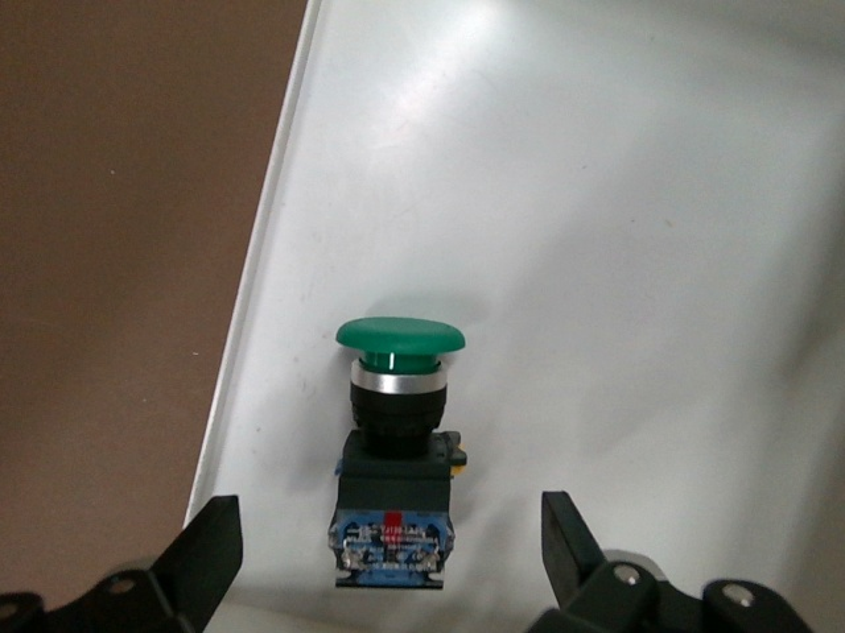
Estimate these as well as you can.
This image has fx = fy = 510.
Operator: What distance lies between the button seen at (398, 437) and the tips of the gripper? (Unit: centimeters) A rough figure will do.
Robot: 3cm
